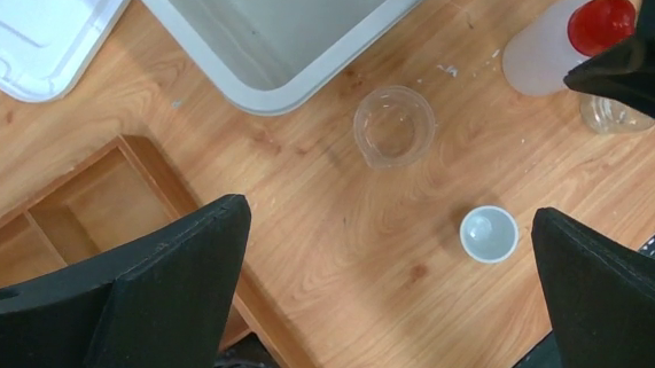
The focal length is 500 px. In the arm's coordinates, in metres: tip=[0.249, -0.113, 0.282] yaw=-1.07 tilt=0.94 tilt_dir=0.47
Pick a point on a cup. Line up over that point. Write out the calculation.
Cup: at (489, 234)
Spot straight below the gripper: (380, 190)
Error right in the picture ≈ 0.088 m
Error up in the picture ≈ -0.033 m
Picture right, in the arm's axes = (cos(yaw), sin(yaw)) = (cos(-1.07), sin(-1.07)) = (0.480, -0.877)
Picture up, in the arm's axes = (-sin(yaw), cos(yaw)) = (0.877, 0.480)
Move = error right · picture right + error up · picture up = 0.088 · (0.480, -0.877) + (-0.033) · (0.877, 0.480) = (0.013, -0.093) m
Goal = tip + move = (0.249, -0.113) + (0.013, -0.093) = (0.262, -0.206) m
Distance to move = √(0.013² + (-0.093)²) = 0.094 m
Already lined up (within 0.02 m)? 0.094 ≥ 0.02, so no
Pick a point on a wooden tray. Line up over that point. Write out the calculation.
Wooden tray: at (68, 212)
Spot straight below the gripper: (380, 190)
Error right in the picture ≈ -0.253 m
Error up in the picture ≈ -0.022 m
Picture right, in the arm's axes = (cos(yaw), sin(yaw)) = (cos(-1.07), sin(-1.07)) = (0.480, -0.877)
Picture up, in the arm's axes = (-sin(yaw), cos(yaw)) = (0.877, 0.480)
Move = error right · picture right + error up · picture up = -0.253 · (0.480, -0.877) + (-0.022) · (0.877, 0.480) = (-0.141, 0.211) m
Goal = tip + move = (0.249, -0.113) + (-0.141, 0.211) = (0.108, 0.098) m
Distance to move = √((-0.141)² + 0.211²) = 0.254 m
Already lined up (within 0.02 m)? 0.254 ≥ 0.02, so no
